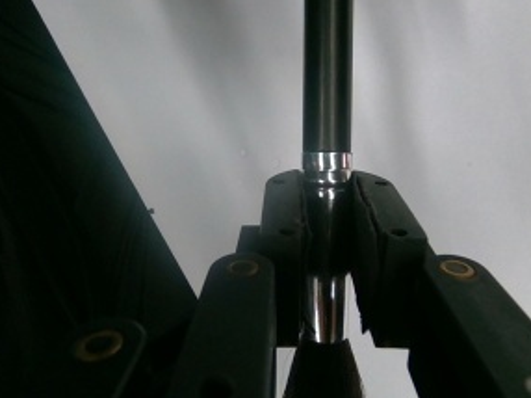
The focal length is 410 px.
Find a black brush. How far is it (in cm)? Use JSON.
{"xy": [322, 384], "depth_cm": 8.5}
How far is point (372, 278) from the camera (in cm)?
7.6
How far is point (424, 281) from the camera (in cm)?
7.0
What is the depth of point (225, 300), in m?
0.062
